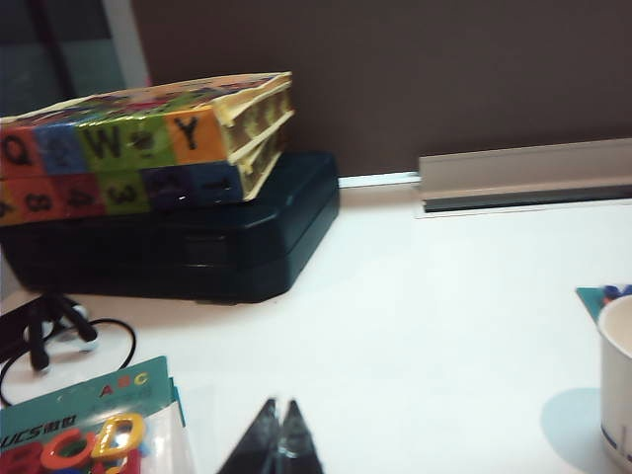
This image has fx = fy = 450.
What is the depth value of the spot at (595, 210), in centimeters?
About 56.2 cm.
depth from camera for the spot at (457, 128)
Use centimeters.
About 68.9 cm.
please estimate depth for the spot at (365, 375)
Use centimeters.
About 35.0 cm.
